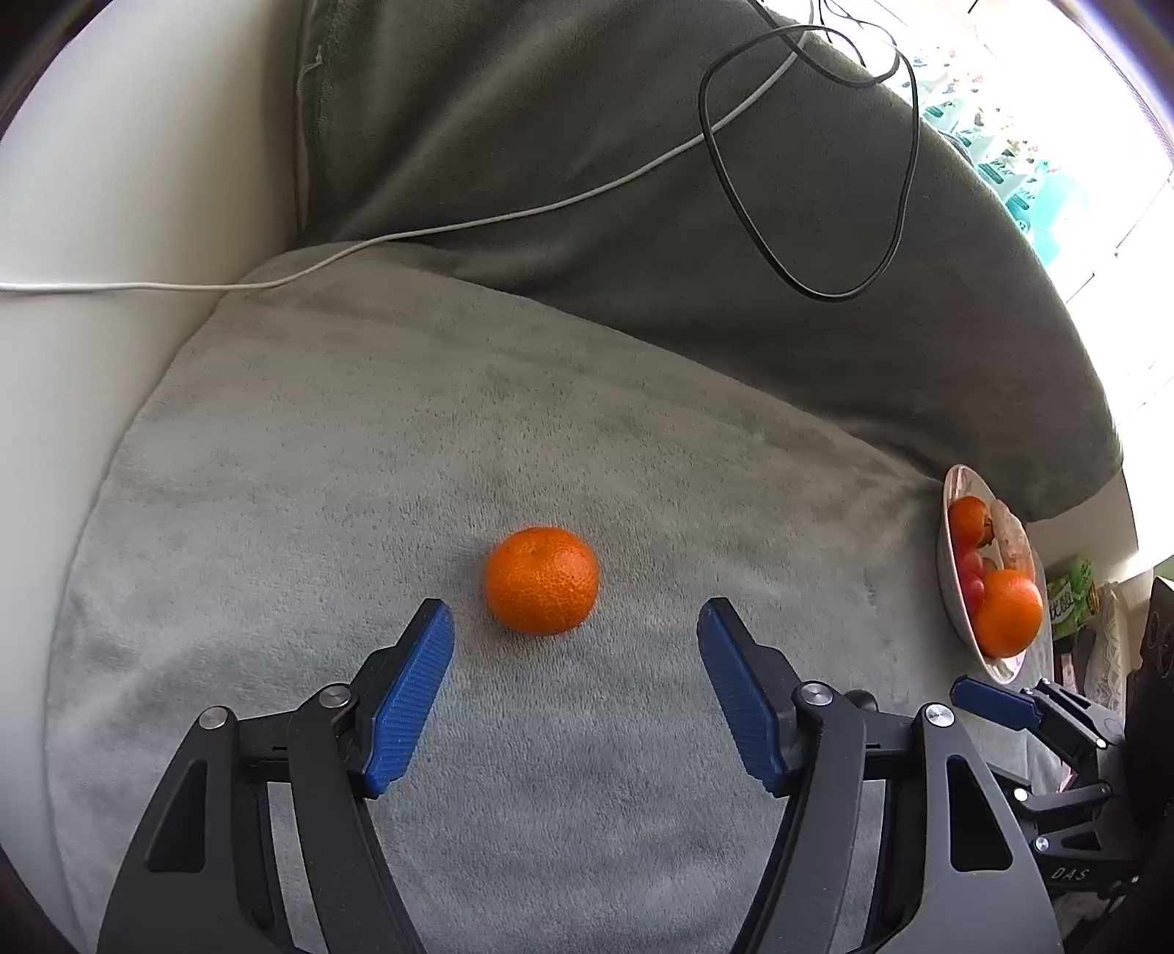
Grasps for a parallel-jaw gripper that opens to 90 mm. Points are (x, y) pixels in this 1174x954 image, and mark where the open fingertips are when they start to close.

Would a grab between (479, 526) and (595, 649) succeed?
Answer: Yes

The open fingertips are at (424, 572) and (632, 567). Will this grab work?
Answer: Yes

